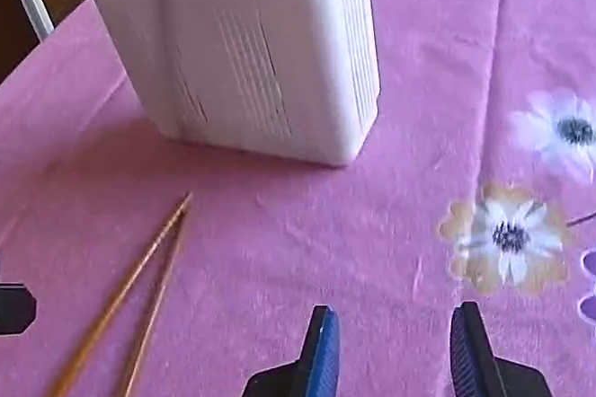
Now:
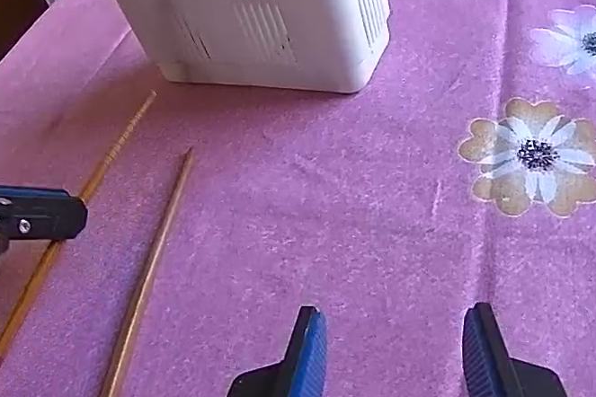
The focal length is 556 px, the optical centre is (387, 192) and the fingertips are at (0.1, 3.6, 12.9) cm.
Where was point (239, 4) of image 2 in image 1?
[241, 77]
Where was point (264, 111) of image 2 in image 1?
[257, 177]
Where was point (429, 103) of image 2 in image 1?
[412, 182]
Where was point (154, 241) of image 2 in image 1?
[152, 296]
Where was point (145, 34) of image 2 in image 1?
[146, 94]
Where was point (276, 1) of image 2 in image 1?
[277, 78]
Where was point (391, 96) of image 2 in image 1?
[377, 172]
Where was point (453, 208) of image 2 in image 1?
[432, 285]
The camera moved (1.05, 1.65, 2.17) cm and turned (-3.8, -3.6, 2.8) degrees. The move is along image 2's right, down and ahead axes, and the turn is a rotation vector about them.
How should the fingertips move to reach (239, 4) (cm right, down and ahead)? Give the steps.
Same point in image 1: (241, 77)
Lens distortion: too large to triangulate
Estimated depth ≈ 23.5 cm
Right of the camera ≈ -6.7 cm
Down from the camera ≈ -8.5 cm
From the fingertips = (right, down, depth) - fingertips = (-6.7, -8.5, 23.5) - (0.1, 3.6, 12.9) = (-6.8, -12.1, 10.6) cm
Between the fingers? no
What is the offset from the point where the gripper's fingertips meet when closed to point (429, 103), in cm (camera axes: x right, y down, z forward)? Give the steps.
Same point in image 1: (412, 182)
Lens distortion: small
Without the rotation = (412, 182) rotated by (3.8, 3.6, -2.8) degrees = (446, 143)
Parallax in y = 143 - 103 = 40 px
Pixels from centre = 143 - 192 = -49 px
Depth = (focal length · move down - pixels from centre · move ahead) / parallax = (556 · 1.65 - (-49) · 2.17) / 40 = (917.4 - (-106.33)) / 40 = 1023.73 / 40 = 25.6 cm
Right of the camera = (x - centre x) · depth / focal length = (429 - 387) · 25.6 / 556 = 1.9 cm
Down from the camera = (y - centre y) · depth / focal length = (103 - 192) · 25.6 / 556 = -4.1 cm
From the fingertips = (right, down, depth) - fingertips = (1.9, -4.1, 25.6) - (0.1, 3.6, 12.9) = (1.8, -7.7, 12.7) cm
Between the fingers? no
